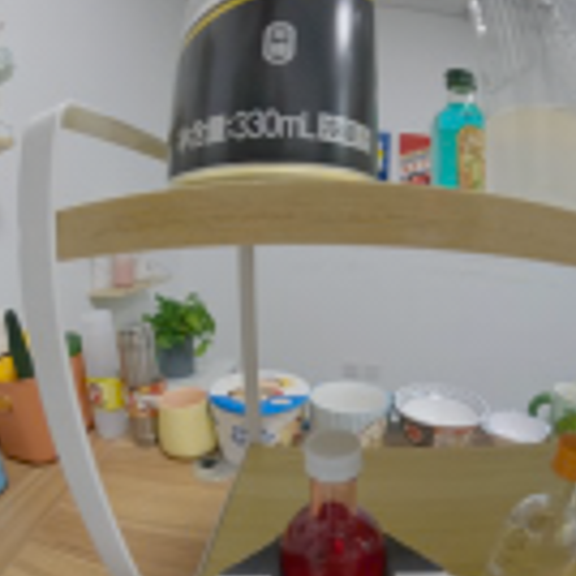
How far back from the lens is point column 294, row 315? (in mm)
The depth is 1927 millimeters.
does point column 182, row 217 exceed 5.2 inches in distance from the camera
No
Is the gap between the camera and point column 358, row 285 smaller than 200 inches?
Yes
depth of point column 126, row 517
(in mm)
370 millimeters from the camera.
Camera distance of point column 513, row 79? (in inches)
Point column 513, row 79 sits about 3.2 inches away.
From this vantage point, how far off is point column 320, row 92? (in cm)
I'd say 7.2 centimeters.
